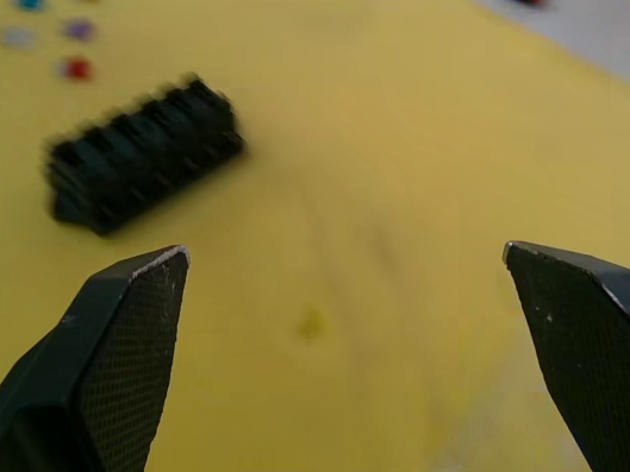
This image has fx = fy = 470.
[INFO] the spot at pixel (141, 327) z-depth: 75 millimetres
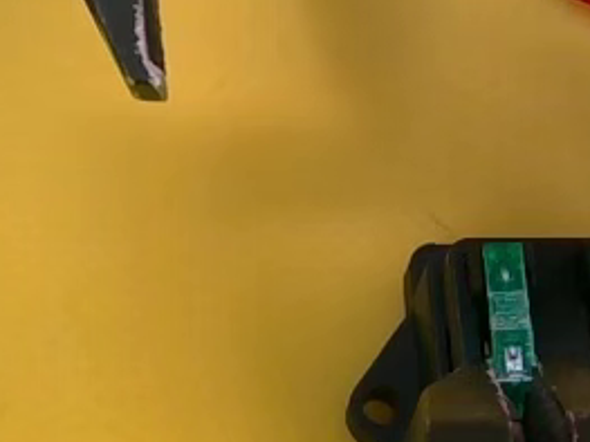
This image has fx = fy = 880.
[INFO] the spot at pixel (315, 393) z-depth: 132 millimetres
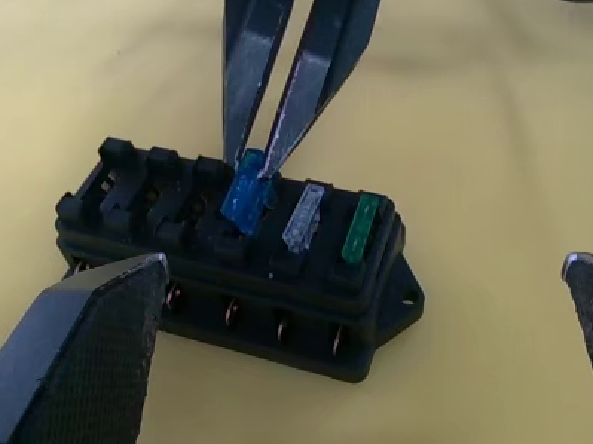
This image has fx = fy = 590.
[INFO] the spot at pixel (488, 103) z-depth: 236 millimetres
